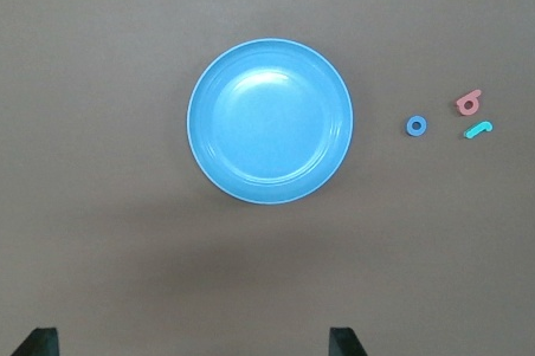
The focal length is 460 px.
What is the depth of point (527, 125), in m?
0.570
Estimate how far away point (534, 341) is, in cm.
61.5
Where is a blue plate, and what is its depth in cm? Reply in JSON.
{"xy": [269, 123], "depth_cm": 56.6}
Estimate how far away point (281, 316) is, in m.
0.610
